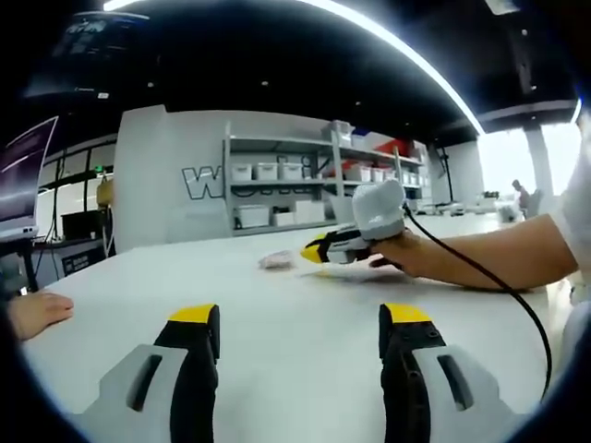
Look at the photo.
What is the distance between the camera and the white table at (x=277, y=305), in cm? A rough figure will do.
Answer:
23 centimetres
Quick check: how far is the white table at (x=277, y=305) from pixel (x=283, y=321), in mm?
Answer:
42 millimetres
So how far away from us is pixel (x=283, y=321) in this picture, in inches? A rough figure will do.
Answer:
7 inches
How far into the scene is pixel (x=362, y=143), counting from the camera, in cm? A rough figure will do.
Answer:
427 centimetres
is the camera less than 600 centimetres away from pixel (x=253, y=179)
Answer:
yes
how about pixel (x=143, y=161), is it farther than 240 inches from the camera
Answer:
no
